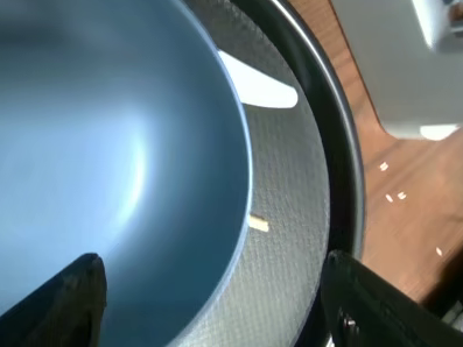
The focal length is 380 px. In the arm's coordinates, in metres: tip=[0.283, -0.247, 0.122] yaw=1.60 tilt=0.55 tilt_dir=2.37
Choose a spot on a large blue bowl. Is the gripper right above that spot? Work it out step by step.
Large blue bowl: at (44, 135)
Where the gripper would land: (124, 180)
Error right in the picture ≈ -0.040 m
Error up in the picture ≈ 0.026 m
Picture right, in the arm's axes = (cos(yaw), sin(yaw)) = (cos(1.60), sin(1.60)) = (-0.029, 1.000)
Picture up, in the arm's axes = (-sin(yaw), cos(yaw)) = (-1.000, -0.029)
Move = error right · picture right + error up · picture up = -0.040 · (-0.029, 1.000) + 0.026 · (-1.000, -0.029) = (-0.025, -0.041) m
Target = tip + move = (0.283, -0.247) + (-0.025, -0.041) = (0.258, -0.288) m
Length of the move = √((-0.025)² + (-0.041)²) = 0.048 m
Lined up (within 0.02 m)? 0.048 ≥ 0.02, so no
